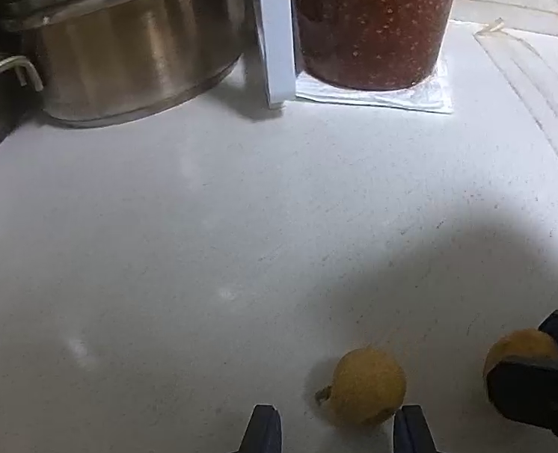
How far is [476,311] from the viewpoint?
154 millimetres

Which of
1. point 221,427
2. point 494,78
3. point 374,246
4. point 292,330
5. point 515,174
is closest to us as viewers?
point 221,427

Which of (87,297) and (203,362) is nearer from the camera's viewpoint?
(203,362)

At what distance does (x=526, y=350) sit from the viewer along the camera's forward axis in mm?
114

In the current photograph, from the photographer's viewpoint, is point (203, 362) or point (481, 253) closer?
point (203, 362)

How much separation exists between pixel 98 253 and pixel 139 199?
0.114 ft

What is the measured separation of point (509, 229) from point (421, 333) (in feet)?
0.230

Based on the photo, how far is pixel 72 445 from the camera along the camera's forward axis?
0.432 feet

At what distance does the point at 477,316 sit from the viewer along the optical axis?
0.152 meters

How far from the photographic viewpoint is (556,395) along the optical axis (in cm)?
9.0

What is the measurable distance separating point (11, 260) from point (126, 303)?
7.7cm

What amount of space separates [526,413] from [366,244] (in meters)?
0.096

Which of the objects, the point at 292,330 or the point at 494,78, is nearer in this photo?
the point at 292,330

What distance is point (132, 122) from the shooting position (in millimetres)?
267

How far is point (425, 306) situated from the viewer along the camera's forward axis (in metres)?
0.158

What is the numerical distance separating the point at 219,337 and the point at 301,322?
0.097 feet

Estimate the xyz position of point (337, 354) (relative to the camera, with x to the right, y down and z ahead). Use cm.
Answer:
(1.9, 4.3, 14.8)

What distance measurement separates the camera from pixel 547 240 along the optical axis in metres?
0.176

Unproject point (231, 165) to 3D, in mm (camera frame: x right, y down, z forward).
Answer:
(-24, -30, 225)

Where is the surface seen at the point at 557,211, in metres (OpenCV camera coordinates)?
(0.129, -0.011, 0.187)

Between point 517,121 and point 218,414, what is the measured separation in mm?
228

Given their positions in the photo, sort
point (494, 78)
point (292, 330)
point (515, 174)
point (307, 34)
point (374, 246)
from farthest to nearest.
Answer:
point (494, 78), point (307, 34), point (515, 174), point (374, 246), point (292, 330)

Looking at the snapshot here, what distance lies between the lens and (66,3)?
19.9cm
